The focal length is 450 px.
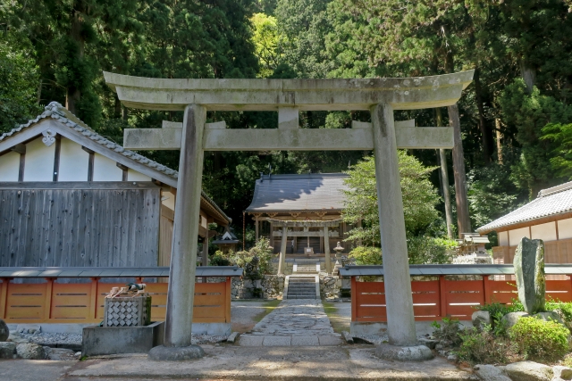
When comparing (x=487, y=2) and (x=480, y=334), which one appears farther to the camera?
(x=487, y=2)

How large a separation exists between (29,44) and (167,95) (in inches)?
466

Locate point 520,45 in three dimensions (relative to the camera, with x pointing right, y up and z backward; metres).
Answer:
(12.25, 7.56, -23.47)

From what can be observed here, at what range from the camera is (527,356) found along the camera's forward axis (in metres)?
5.88

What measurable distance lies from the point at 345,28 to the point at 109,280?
24.1m

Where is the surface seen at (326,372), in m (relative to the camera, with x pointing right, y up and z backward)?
(0.51, -2.30, -5.66)

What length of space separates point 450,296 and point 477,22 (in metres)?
18.3

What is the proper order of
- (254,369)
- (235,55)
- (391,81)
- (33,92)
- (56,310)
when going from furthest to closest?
(235,55)
(33,92)
(56,310)
(391,81)
(254,369)

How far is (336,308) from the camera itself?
1521cm

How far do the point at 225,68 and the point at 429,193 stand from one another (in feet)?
64.2

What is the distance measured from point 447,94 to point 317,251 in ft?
75.0

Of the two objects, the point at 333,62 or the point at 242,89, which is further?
the point at 333,62

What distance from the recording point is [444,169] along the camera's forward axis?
27109 millimetres

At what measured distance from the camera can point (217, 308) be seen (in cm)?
946

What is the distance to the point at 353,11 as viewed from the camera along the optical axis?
27078 millimetres

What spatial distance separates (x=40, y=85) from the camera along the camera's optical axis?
57.9ft

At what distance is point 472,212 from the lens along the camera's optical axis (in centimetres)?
2802

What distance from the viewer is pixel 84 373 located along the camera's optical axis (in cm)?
562

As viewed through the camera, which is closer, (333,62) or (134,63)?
(134,63)

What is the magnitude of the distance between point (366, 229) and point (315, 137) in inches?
482

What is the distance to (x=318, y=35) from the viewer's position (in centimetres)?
3969

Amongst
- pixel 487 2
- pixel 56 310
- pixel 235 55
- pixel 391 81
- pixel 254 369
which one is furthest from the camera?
pixel 235 55

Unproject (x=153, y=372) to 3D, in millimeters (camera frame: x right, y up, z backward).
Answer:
(-1655, -2274, -5605)
